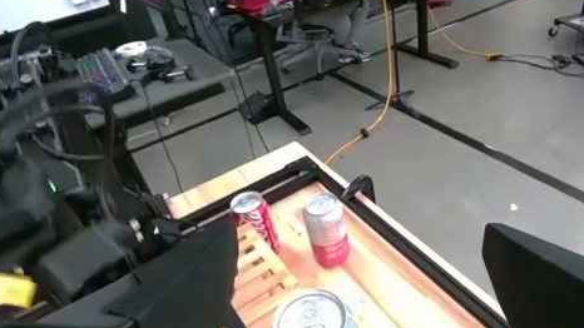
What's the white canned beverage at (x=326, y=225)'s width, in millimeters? About 61mm across.
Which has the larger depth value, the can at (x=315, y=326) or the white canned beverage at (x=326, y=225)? The white canned beverage, by depth.
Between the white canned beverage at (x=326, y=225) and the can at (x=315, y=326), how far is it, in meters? Somewhere around 0.357m.
